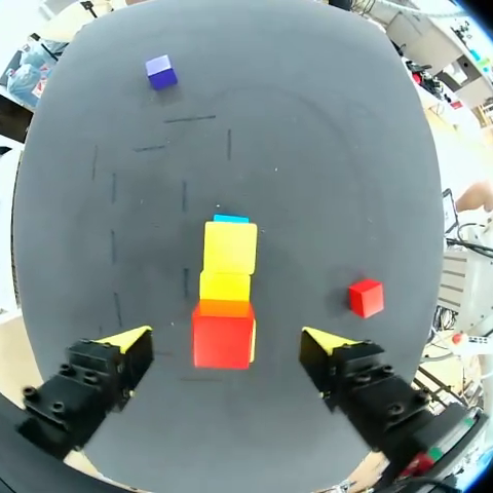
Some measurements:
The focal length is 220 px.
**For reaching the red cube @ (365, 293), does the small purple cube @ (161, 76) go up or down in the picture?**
Down

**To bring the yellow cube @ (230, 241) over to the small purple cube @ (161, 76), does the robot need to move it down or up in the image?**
Up

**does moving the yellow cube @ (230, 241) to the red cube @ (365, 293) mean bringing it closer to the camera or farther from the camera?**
Farther

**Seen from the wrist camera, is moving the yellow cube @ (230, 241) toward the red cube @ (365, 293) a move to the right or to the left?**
Right

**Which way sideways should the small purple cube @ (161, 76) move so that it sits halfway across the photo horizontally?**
Right

